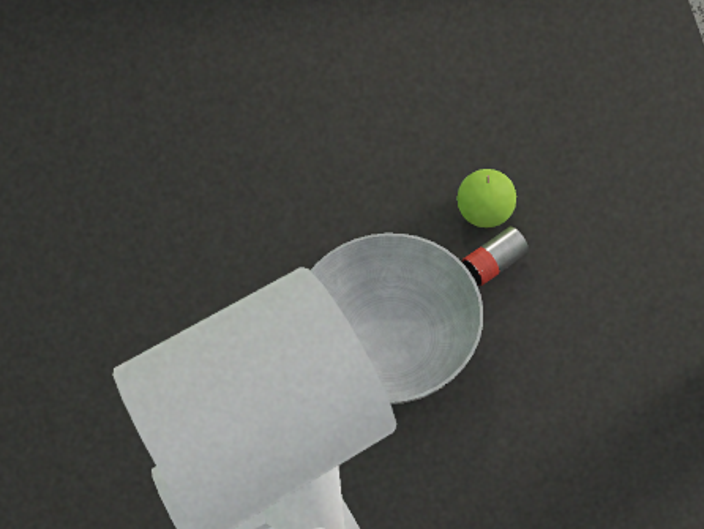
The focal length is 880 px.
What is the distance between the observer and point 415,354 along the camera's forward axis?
2.795 ft

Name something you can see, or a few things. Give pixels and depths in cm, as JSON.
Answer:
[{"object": "battery", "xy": [496, 255], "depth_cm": 86.9}, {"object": "bowl", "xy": [406, 310], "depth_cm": 87.8}]

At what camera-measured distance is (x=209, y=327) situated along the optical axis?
9.35 inches

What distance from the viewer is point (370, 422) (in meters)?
0.23

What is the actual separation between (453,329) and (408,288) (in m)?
0.07

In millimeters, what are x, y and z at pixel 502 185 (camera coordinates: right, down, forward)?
(153, -80, 885)

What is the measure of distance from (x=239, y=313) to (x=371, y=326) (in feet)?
2.09

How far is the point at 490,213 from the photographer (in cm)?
88.4

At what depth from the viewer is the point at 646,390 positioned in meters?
0.81

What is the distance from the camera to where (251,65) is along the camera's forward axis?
107.3 cm

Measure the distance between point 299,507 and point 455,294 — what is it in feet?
1.82

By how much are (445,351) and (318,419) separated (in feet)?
2.05

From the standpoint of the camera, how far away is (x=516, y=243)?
0.88m

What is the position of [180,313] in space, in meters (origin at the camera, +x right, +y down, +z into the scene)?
(-0.174, 0.050, 0.904)

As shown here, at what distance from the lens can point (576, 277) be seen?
34.80 inches
